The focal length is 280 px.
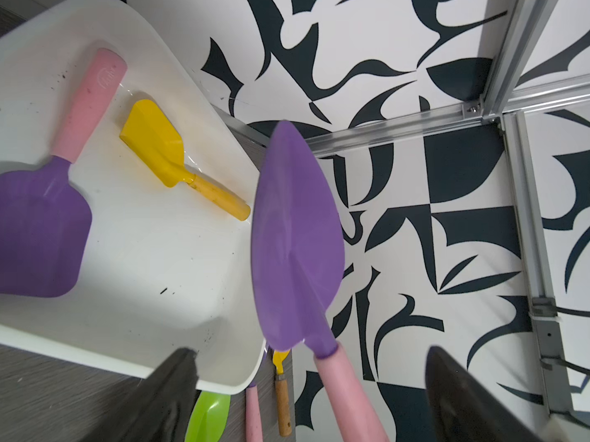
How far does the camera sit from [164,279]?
0.334m

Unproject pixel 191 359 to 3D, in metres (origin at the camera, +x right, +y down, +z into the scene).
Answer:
(-0.035, 0.043, 0.097)

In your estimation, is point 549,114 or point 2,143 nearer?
point 2,143

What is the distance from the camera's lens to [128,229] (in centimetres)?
29.9

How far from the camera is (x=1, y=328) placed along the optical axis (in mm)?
162

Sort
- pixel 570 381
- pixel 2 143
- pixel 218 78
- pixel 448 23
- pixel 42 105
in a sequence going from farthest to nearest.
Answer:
pixel 570 381, pixel 218 78, pixel 448 23, pixel 42 105, pixel 2 143

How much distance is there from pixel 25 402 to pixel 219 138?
0.286 m

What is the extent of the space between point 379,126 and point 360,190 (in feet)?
0.439

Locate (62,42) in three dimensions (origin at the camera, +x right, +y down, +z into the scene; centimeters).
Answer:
(-18.5, -13.4, 22.2)

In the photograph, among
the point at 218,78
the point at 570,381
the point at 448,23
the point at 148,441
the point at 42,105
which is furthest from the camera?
the point at 570,381

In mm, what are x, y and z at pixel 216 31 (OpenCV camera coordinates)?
(-90, -206, 314)

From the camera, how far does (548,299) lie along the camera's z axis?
427 millimetres

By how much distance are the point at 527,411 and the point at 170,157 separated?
0.654 metres

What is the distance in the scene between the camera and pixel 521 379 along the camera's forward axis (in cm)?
46.5

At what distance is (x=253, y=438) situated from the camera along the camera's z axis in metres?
0.435

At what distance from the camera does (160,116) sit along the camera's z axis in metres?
0.298

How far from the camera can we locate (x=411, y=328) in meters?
0.552

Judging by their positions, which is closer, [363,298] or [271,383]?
[271,383]

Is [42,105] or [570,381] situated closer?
[42,105]

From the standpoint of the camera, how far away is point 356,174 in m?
0.617

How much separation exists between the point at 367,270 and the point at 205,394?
14.53 inches

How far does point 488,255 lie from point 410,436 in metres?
0.356

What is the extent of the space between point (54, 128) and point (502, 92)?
1.829 ft
